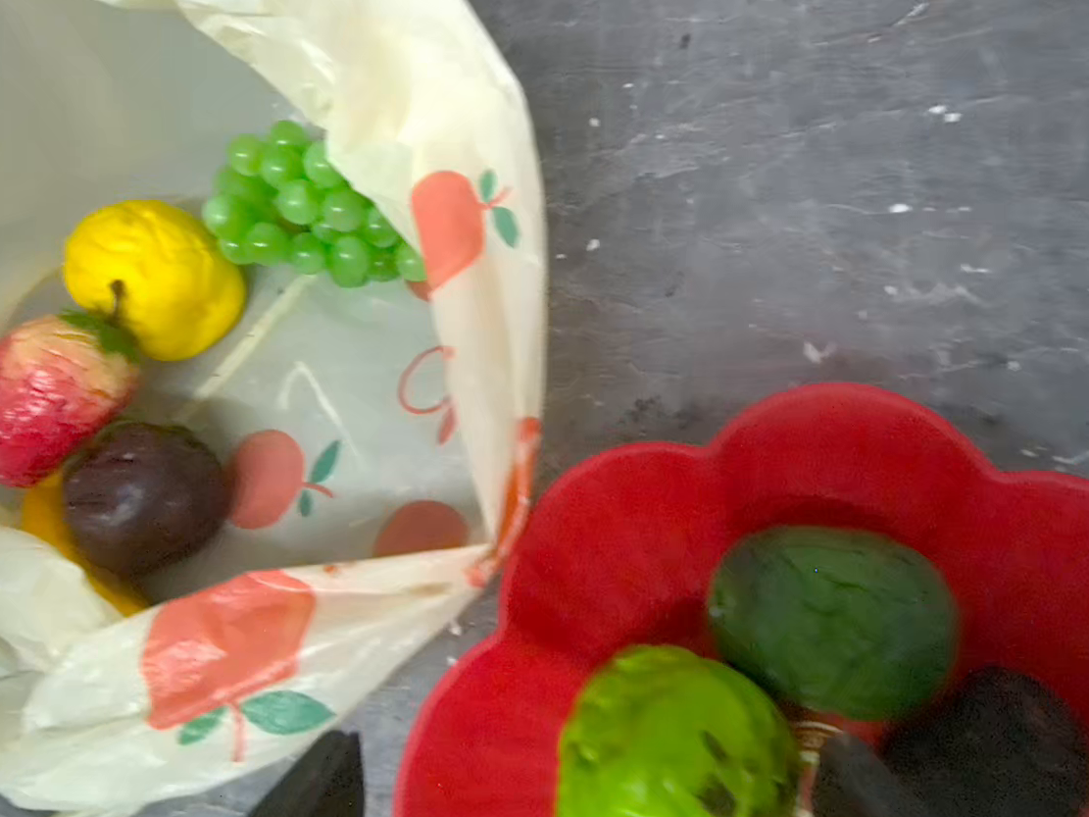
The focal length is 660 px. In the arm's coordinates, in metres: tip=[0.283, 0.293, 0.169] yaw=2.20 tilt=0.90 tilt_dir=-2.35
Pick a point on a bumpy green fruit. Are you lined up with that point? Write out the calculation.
Bumpy green fruit: at (673, 799)
Where the gripper would land if lowered straight down: (652, 727)
Offset right in the picture ≈ 0.005 m
Offset up in the picture ≈ -0.015 m
Picture right, in the arm's axes = (cos(yaw), sin(yaw)) = (cos(2.20), sin(2.20)) = (-0.589, 0.808)
Picture up, in the arm's axes = (-sin(yaw), cos(yaw)) = (-0.808, -0.589)
Move = offset right · picture right + offset up · picture up = 0.005 · (-0.589, 0.808) + (-0.015) · (-0.808, -0.589) = (0.009, 0.013) m
Target = tip + move = (0.283, 0.293) + (0.009, 0.013) = (0.292, 0.306) m
Distance to move = √(0.009² + 0.013²) = 0.016 m
Lined up (within 0.02 m)? 0.016 < 0.02, so yes
